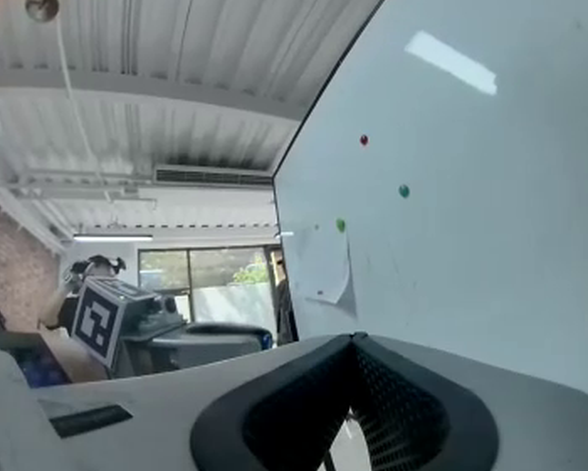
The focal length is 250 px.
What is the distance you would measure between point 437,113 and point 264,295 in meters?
5.415

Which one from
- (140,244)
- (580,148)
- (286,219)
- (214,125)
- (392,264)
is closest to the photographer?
(580,148)

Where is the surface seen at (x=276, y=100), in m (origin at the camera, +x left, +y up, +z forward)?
(0.243, 1.474, 2.595)

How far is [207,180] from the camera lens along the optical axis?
11.085 ft

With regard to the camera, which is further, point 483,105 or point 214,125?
point 214,125

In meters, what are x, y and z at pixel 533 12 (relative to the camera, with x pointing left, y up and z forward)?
(-0.314, 0.307, 0.167)

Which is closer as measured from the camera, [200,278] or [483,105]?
[483,105]

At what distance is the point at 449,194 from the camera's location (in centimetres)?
35.6

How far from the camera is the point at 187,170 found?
323.7 cm

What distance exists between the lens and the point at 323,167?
761 millimetres

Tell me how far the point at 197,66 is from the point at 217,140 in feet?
3.667

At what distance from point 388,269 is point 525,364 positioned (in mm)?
309

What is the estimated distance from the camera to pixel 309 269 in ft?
2.914

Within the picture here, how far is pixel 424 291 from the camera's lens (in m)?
0.423

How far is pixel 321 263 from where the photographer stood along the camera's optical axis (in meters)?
0.802

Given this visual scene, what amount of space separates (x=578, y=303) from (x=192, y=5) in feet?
8.188

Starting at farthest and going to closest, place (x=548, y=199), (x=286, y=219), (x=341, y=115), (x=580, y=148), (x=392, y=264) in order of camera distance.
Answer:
(x=286, y=219)
(x=341, y=115)
(x=392, y=264)
(x=548, y=199)
(x=580, y=148)

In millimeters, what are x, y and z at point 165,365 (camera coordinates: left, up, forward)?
(127, -126, 234)

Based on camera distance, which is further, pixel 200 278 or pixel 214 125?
pixel 200 278

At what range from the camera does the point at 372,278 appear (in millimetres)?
567

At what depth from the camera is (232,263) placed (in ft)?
17.967

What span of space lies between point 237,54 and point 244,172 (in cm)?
170.3

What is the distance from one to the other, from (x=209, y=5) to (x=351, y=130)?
1.891m
